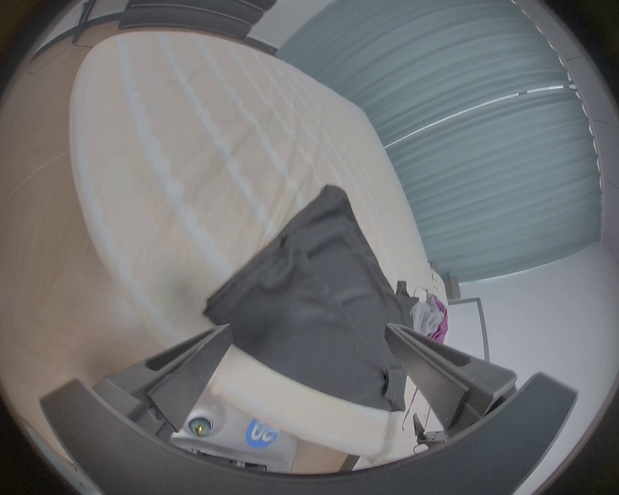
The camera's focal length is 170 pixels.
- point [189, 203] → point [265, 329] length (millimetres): 146
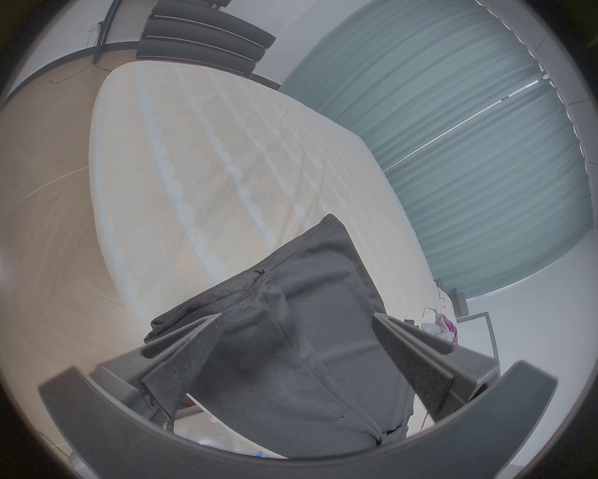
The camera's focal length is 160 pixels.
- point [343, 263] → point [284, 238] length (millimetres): 115
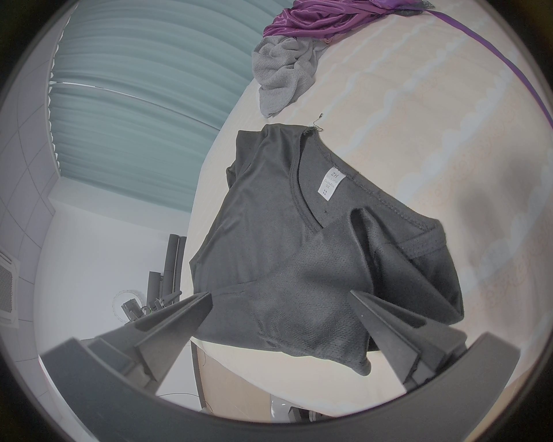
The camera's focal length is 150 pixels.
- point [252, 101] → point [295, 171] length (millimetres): 565
